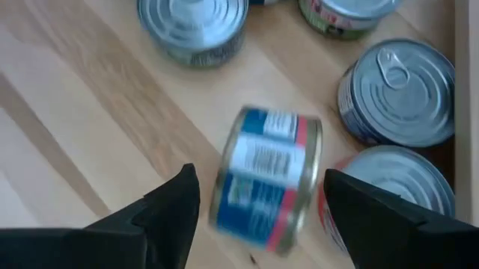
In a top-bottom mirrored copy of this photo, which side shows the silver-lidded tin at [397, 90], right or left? right
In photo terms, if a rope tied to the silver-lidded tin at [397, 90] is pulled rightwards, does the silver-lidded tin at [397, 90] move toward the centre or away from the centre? away from the centre
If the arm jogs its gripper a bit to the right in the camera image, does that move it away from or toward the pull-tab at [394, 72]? toward
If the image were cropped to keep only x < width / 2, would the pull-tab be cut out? yes
